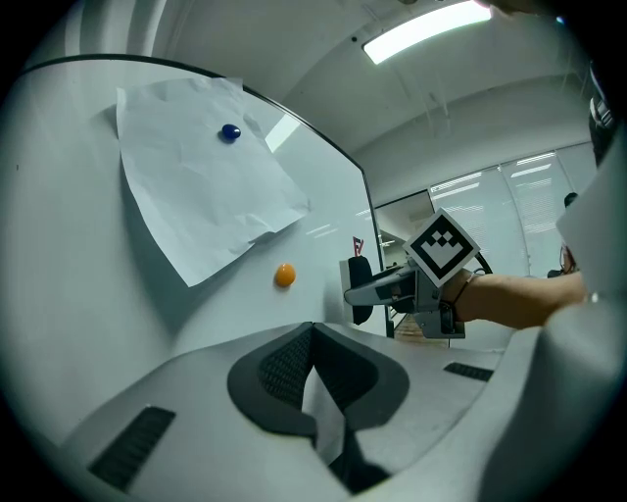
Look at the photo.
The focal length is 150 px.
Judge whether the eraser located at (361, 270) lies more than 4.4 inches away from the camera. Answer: yes
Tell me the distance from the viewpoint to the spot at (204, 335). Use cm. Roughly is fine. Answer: 12 centimetres
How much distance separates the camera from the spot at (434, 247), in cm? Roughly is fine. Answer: 14 centimetres
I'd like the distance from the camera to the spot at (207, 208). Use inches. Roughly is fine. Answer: 5 inches
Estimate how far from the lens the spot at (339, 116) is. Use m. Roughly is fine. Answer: 1.69 metres
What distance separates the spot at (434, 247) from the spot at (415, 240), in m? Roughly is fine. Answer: 0.02 metres
